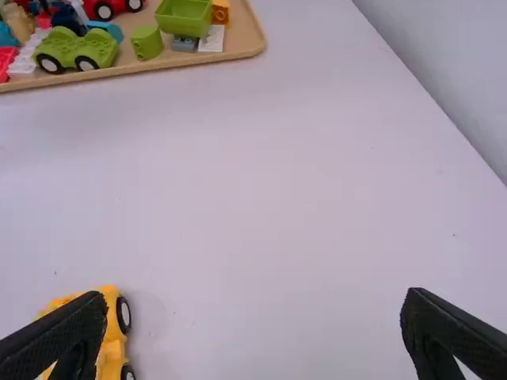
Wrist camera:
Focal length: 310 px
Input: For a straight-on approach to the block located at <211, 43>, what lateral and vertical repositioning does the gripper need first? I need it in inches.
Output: Left 2.4 in, up 2.9 in
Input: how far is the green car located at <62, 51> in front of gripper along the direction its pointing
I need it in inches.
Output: About 13.6 in
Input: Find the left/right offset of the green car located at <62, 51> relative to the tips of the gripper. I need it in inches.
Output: Left 9.4 in
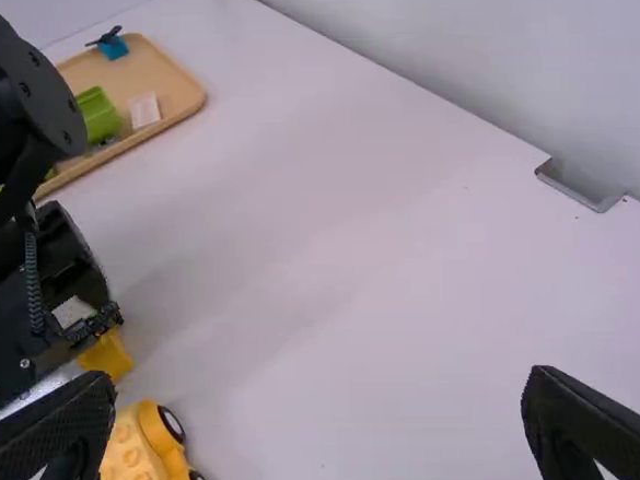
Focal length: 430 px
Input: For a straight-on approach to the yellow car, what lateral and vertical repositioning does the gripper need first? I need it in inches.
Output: Left 3.8 in, down 5.6 in
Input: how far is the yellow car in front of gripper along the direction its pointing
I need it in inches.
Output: About 3.5 in
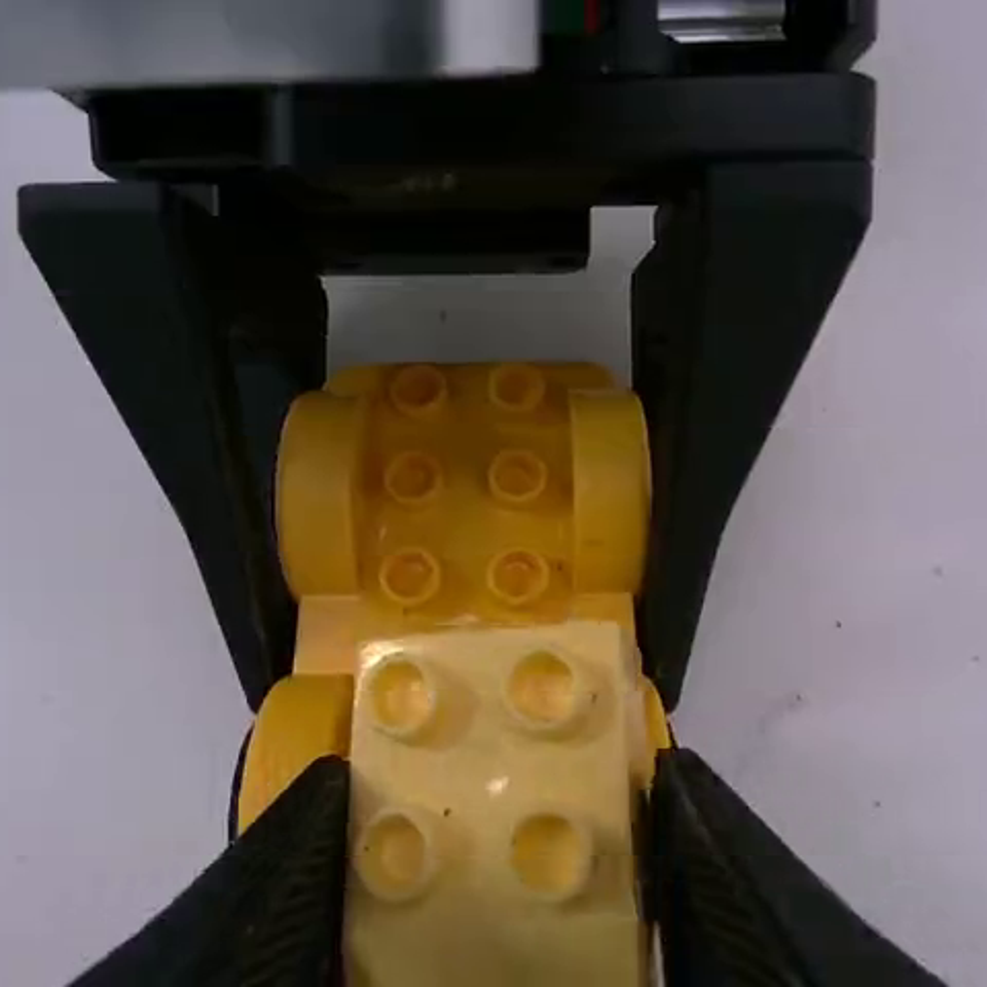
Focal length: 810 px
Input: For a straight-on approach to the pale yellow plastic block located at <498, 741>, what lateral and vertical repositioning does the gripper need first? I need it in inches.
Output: Left 0.1 in, up 0.4 in
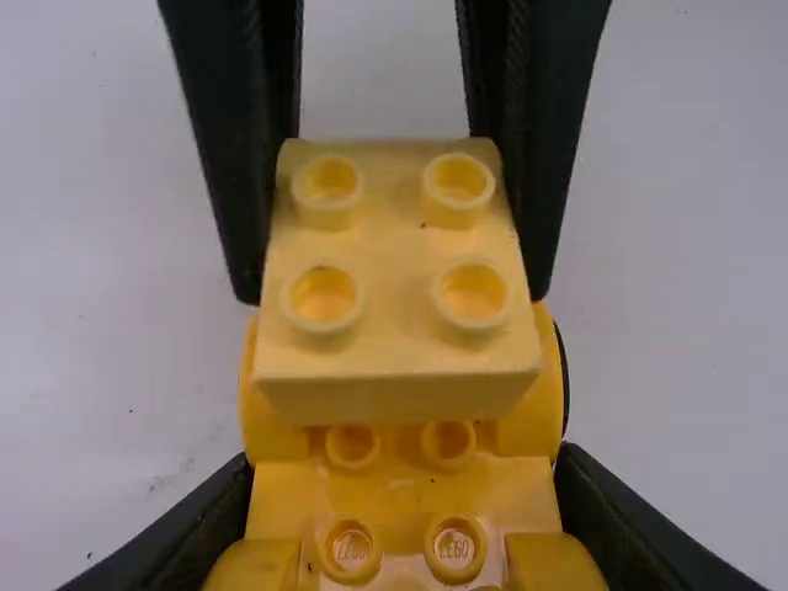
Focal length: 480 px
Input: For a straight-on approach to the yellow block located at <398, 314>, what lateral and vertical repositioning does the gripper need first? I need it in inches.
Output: Left 0.0 in, up 1.8 in
